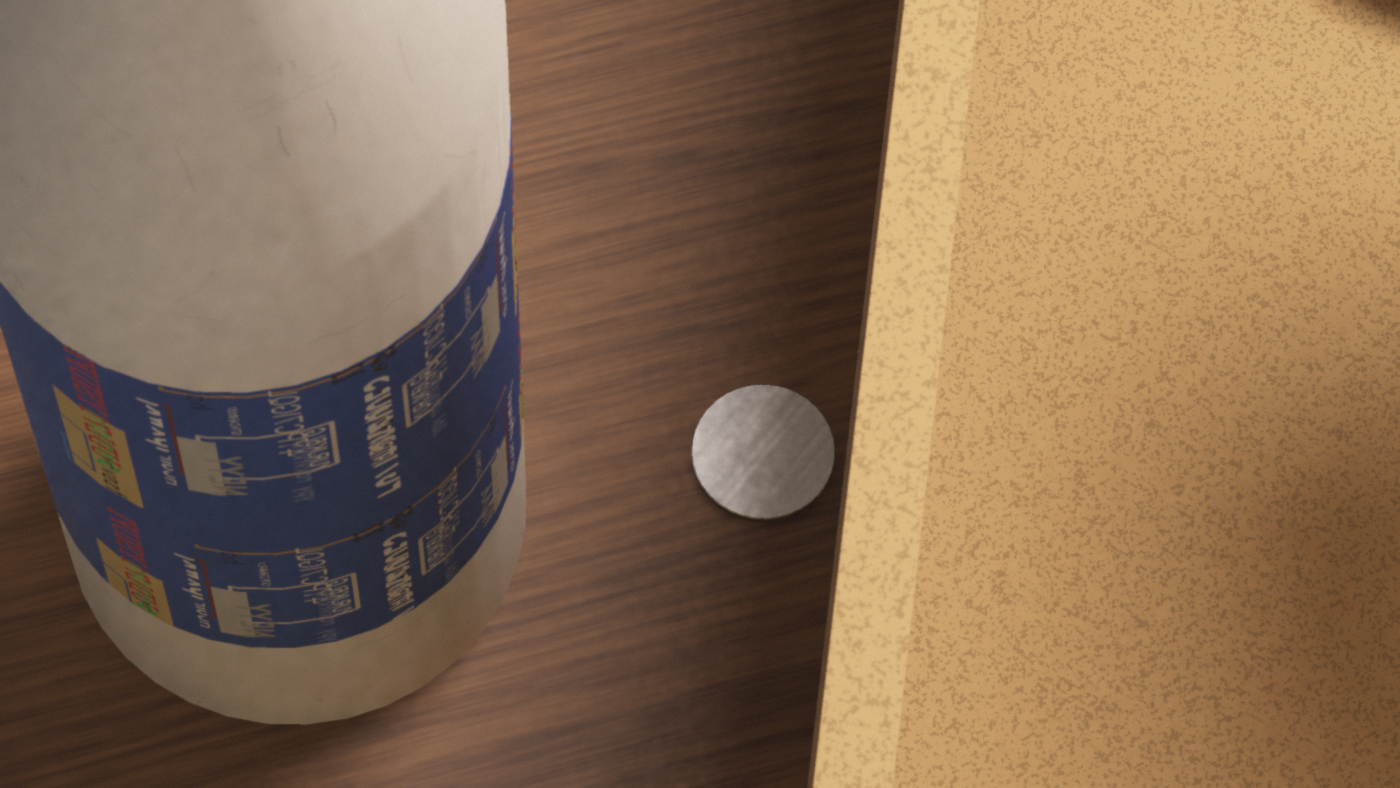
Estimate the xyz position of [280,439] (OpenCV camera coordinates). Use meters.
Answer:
(-0.058, 0.006, 0.691)

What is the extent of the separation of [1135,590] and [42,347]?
0.214 metres

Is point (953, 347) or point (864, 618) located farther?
point (953, 347)

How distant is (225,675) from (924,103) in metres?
0.183

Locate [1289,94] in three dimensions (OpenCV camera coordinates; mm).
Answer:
(101, -51, 853)

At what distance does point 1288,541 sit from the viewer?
32.45 inches

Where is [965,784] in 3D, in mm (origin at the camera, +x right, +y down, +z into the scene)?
(43, 63, 808)

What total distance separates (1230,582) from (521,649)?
117mm

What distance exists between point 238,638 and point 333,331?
0.403 feet

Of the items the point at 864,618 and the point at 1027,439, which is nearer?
the point at 864,618

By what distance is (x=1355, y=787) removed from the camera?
80.9cm

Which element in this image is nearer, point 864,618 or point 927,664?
point 864,618

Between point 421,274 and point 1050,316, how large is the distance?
199 millimetres

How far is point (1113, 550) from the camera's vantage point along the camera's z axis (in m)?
0.823

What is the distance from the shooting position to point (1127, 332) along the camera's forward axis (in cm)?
83.7

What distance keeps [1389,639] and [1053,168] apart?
9.9 centimetres

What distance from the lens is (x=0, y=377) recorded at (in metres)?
0.834

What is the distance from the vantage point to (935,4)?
67.4cm

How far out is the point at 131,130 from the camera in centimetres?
62.1

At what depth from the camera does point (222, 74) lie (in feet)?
2.012

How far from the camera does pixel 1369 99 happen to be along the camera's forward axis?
853 mm
